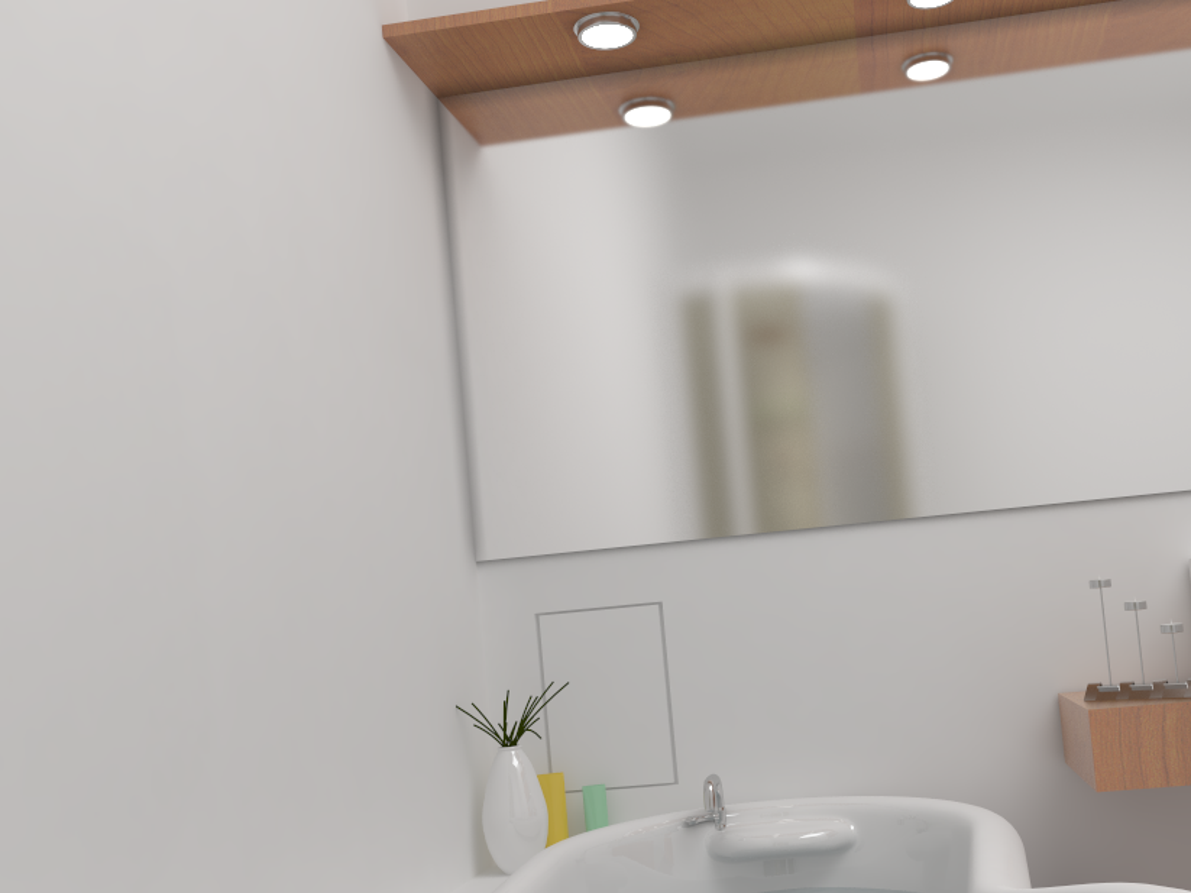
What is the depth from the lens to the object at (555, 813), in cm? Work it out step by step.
Edge pixels: (550, 773), (558, 842)
Physical size parallel to the image plane ≈ 12.6 cm
Apparent size = √((558 - 550)² + (842 - 773)²) = 69 px
Focal length ≈ 1280 px
Distance from the camera = focal length · physical size / apparent size = 1280 · 12.6 / 69 = 233.7 cm
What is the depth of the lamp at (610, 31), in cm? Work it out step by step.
Edge pixels: (573, 27), (638, 27)
Physical size parallel to the image plane ≈ 11.1 cm
Apparent size = 638 - 573 = 65 px
Distance from the camera = focal length · physical size / apparent size = 1280 · 11.1 / 65 = 218.6 cm
